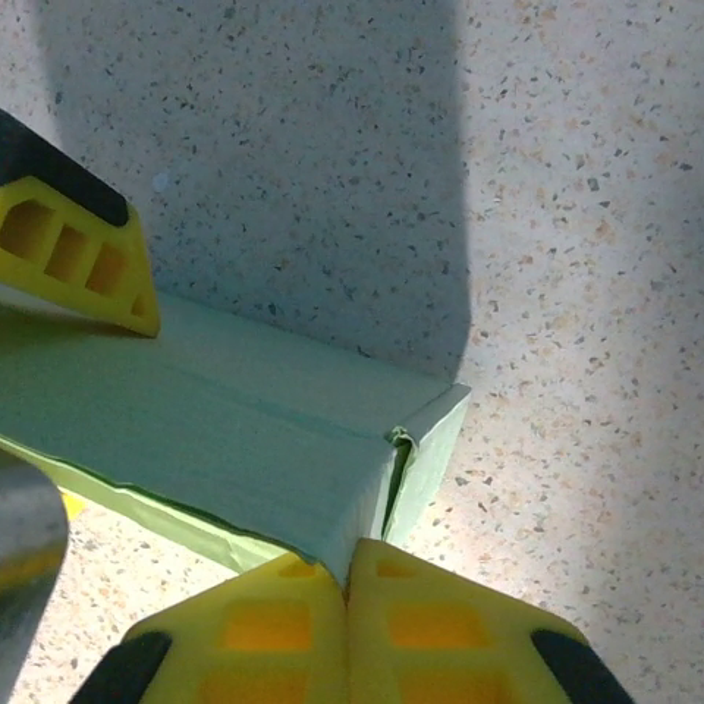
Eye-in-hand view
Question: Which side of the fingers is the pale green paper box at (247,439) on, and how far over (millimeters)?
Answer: 18 to the left

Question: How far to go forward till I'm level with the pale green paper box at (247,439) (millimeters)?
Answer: 18

